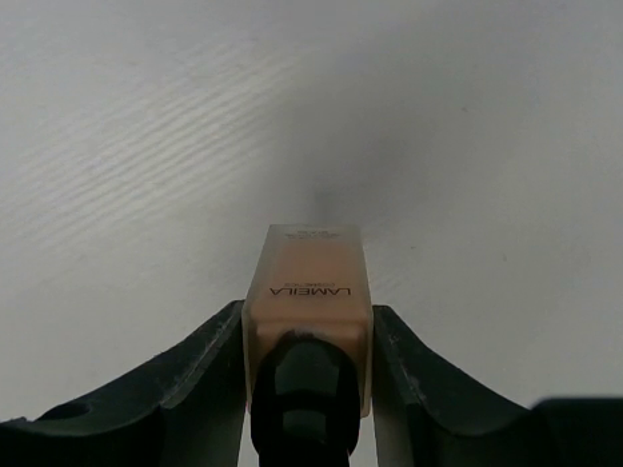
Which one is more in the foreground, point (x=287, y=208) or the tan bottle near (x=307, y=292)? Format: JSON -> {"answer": "tan bottle near (x=307, y=292)"}
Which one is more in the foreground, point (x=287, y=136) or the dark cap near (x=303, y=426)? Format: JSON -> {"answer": "dark cap near (x=303, y=426)"}
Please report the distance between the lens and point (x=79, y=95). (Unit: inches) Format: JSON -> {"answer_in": 8.0}
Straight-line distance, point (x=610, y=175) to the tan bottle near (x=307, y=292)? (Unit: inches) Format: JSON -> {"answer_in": 6.4}
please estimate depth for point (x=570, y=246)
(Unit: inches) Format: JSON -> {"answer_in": 9.0}
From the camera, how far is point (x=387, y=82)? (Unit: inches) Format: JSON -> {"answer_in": 8.2}
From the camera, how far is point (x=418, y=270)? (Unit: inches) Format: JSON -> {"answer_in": 8.9}
